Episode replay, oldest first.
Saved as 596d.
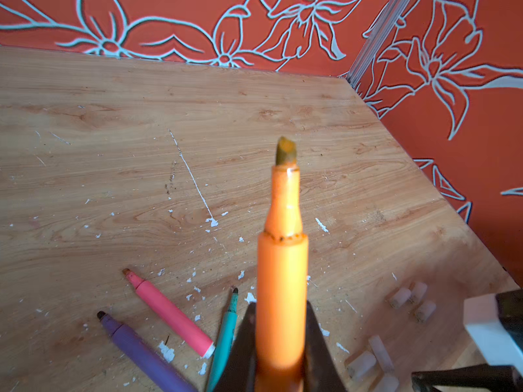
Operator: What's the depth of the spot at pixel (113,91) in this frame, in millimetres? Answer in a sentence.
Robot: The spot at pixel (113,91) sits about 385 mm away.
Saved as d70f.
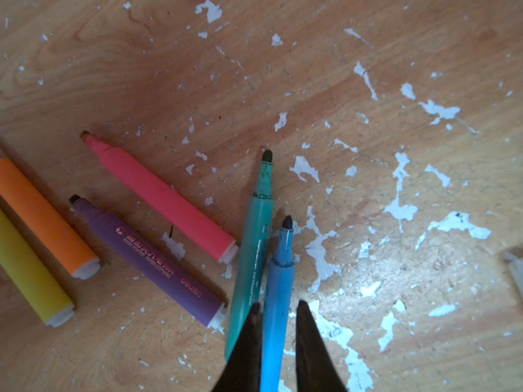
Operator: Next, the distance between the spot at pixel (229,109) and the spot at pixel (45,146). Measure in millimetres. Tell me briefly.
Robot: Looks like 135 mm.
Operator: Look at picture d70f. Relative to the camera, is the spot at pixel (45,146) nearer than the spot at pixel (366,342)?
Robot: No
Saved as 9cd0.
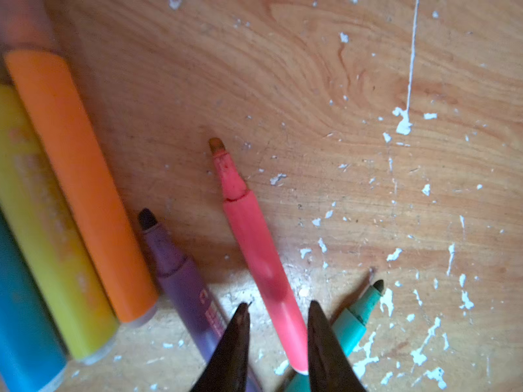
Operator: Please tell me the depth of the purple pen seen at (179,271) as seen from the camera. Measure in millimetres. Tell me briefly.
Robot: 96 mm or so.
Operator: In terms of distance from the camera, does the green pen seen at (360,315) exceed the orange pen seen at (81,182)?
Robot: Yes
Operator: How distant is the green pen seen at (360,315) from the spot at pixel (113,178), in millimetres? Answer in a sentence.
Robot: They're about 141 mm apart.
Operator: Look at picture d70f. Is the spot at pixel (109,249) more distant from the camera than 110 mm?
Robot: Yes
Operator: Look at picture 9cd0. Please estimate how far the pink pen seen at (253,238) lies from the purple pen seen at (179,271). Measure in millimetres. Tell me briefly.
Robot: ~34 mm
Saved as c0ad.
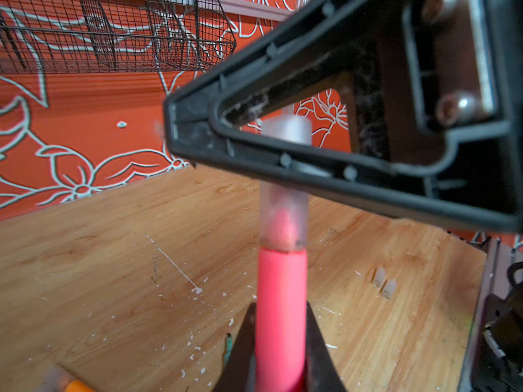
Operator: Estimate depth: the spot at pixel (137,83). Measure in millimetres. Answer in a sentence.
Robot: The depth is 534 mm.
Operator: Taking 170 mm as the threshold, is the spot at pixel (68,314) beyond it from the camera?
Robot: Yes
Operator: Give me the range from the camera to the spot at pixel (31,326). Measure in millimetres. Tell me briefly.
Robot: Approximately 329 mm.
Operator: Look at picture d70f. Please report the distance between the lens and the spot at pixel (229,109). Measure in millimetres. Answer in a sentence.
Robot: It's about 137 mm away.
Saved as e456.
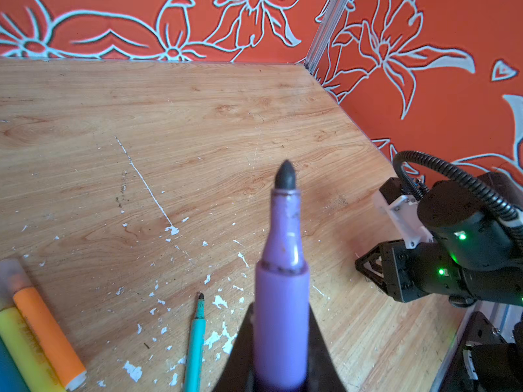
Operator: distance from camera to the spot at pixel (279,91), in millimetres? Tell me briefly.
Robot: Depth: 575 mm.
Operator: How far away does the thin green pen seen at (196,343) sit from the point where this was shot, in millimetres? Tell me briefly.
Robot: About 241 mm.
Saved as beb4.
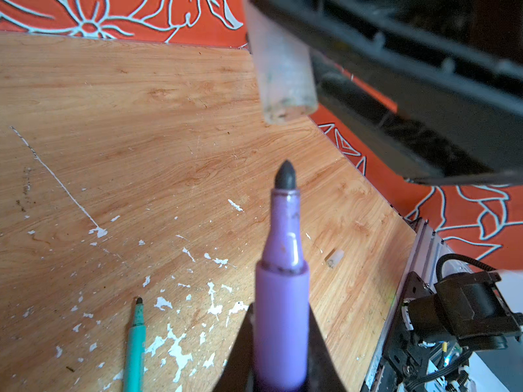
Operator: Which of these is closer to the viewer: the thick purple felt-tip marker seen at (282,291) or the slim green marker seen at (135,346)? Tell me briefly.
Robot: The thick purple felt-tip marker.
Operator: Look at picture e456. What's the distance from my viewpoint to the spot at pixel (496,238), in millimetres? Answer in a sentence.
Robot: It's about 164 mm away.
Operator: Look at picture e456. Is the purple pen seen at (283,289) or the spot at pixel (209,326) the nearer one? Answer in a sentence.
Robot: It looks like the purple pen seen at (283,289) is nearer.
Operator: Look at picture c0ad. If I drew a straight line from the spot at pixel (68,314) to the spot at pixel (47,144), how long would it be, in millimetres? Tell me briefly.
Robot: Just about 340 mm.
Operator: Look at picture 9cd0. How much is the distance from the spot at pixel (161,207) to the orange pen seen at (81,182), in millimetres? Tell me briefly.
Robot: About 29 mm apart.
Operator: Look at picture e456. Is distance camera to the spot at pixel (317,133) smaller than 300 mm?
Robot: No
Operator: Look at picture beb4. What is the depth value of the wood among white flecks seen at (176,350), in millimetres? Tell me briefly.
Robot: About 241 mm from the camera.
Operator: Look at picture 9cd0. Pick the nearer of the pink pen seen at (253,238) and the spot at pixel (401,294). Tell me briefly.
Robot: Should be the pink pen seen at (253,238).
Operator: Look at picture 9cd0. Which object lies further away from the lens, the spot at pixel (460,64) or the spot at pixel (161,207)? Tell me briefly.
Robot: Probably the spot at pixel (460,64).
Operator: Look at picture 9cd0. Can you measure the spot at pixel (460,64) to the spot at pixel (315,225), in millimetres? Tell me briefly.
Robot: Best guess: 132 mm.
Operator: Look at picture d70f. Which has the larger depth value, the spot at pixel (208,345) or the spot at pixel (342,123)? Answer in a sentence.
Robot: The spot at pixel (208,345) is the farther one.
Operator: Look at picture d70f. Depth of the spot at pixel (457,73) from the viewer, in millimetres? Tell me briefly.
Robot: Around 112 mm.
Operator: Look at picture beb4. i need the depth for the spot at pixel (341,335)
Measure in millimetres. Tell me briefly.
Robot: Roughly 319 mm from the viewpoint.
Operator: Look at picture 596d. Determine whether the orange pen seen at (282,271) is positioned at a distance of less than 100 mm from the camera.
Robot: Yes
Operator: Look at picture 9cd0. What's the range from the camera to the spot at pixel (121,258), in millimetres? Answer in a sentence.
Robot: It's 90 mm away.
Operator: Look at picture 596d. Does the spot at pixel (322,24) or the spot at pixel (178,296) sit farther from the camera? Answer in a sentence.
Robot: The spot at pixel (322,24) sits farther back.
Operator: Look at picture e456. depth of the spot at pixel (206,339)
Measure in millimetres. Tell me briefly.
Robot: Looks like 256 mm.
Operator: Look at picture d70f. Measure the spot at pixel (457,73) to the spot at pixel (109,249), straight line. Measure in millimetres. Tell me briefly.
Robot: Roughly 237 mm in a straight line.
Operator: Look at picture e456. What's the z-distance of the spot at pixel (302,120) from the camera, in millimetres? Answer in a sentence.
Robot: It's roughly 539 mm from the lens.
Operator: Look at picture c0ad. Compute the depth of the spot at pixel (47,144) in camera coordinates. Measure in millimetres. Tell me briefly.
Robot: 483 mm from the camera.
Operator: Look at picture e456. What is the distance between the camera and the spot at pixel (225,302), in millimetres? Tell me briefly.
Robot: Somewhere near 280 mm.
